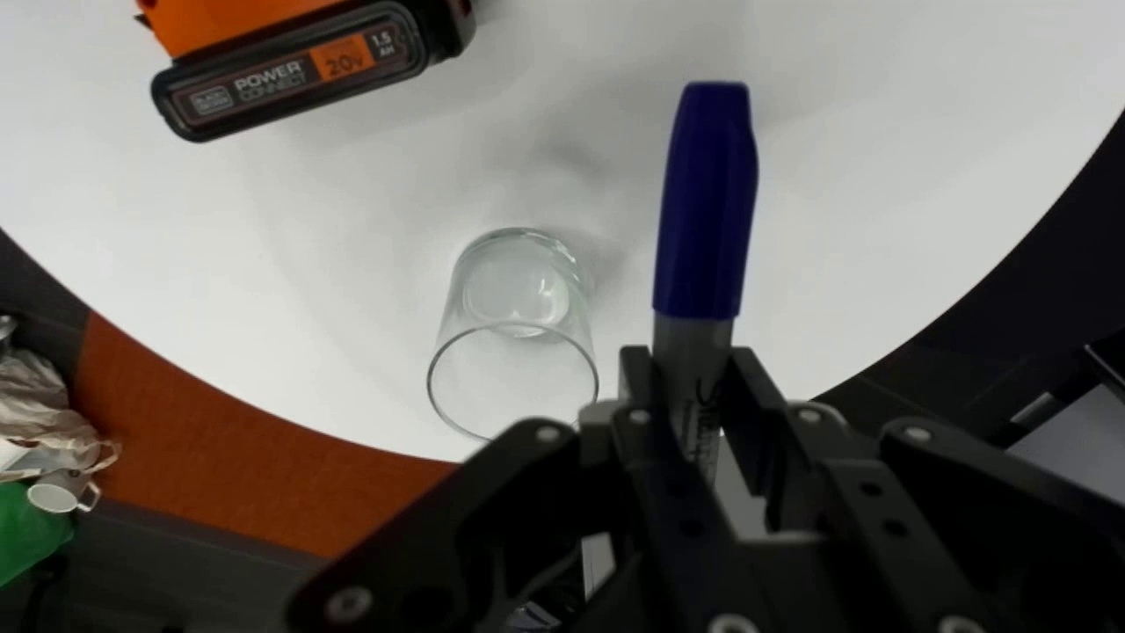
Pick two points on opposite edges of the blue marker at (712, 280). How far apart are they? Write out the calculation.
Physical size ≈ 1.9 cm
Edge pixels: (655, 273), (743, 285)
Size in pixels = √((743 − 655)² + (285 − 273)²) = 89 px
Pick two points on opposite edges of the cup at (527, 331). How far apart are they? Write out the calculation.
Physical size ≈ 7.6 cm
Edge pixels: (438, 339), (588, 326)
Size in pixels = √((588 − 438)² + (339 − 326)²) = 151 px
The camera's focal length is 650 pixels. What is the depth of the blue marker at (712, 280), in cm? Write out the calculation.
Depth = focal length × physical size ÷ size in pixels = 650 × 1.9 ÷ 89 = 13.9 cm
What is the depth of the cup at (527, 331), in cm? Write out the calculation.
Depth = focal length × physical size ÷ size in pixels = 650 × 7.6 ÷ 151 = 32.7 cm
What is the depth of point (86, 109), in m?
0.303
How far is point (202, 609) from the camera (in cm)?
194.2
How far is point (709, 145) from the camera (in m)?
0.130
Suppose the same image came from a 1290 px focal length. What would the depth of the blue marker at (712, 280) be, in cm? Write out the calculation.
Depth = focal length × physical size ÷ size in pixels = 1290 × 1.9 ÷ 89 = 27.5 cm
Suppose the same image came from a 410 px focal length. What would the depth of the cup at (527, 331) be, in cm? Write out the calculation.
Depth = focal length × physical size ÷ size in pixels = 410 × 7.6 ÷ 151 = 20.6 cm
